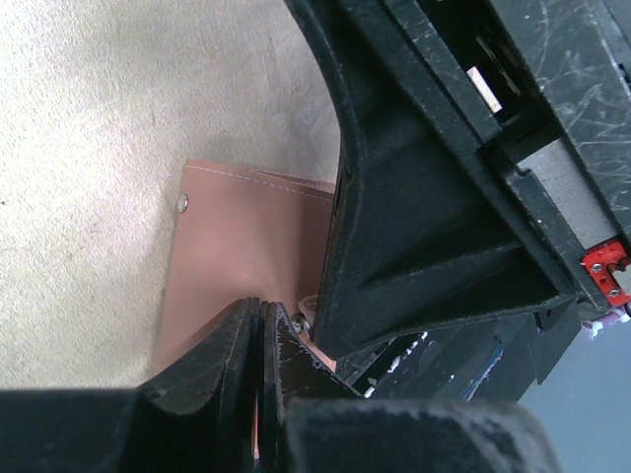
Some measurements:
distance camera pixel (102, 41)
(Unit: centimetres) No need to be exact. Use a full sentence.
Pixel (102, 41) lies at roughly 13 cm from the camera.
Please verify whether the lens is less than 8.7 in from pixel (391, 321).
Yes.
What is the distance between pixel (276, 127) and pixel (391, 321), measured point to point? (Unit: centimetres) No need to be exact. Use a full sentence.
As the crow flies, pixel (276, 127) to pixel (391, 321) is 9 cm.
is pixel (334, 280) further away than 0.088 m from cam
Yes.
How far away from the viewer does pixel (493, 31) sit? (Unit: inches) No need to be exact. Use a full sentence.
Seen from the camera, pixel (493, 31) lies at a depth of 3 in.
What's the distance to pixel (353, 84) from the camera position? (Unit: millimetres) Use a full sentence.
Pixel (353, 84) appears at a camera distance of 87 mm.
